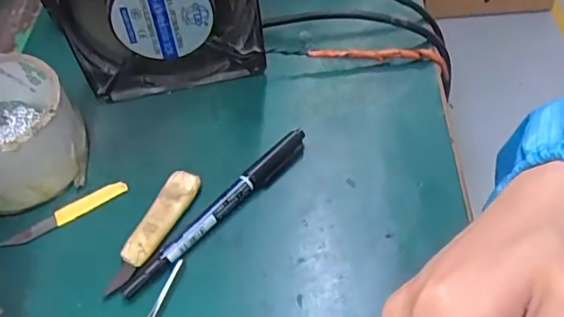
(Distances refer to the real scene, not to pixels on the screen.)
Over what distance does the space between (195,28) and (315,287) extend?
17.5 cm

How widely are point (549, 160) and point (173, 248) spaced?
0.19 metres

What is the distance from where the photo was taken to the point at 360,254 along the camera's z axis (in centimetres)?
29.4

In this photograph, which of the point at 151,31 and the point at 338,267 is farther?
the point at 151,31

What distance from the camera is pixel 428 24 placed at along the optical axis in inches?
16.13

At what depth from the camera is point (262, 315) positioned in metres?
0.28

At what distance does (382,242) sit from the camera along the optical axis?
299mm

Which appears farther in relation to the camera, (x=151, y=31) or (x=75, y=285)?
(x=151, y=31)

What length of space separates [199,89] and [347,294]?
0.18 metres

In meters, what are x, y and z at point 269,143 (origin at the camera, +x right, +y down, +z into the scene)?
(-0.008, -0.009, 0.337)

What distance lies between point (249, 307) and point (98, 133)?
0.16 meters

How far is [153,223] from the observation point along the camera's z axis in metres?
0.30

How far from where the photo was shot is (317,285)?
0.933 feet

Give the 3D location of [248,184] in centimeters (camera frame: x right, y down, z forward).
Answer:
(-1.9, 1.5, 31.6)

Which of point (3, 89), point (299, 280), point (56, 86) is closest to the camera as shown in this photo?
point (299, 280)

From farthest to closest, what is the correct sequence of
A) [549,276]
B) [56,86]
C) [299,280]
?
[56,86]
[299,280]
[549,276]

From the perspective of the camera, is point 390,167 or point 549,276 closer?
point 549,276

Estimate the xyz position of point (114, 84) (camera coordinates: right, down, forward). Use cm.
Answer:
(-11.5, -5.1, 37.2)

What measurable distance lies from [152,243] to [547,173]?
204 mm

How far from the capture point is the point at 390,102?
362mm

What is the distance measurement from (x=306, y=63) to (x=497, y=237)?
0.21 meters

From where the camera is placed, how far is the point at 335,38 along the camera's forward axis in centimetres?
40.7

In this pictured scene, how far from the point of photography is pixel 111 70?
0.36 metres
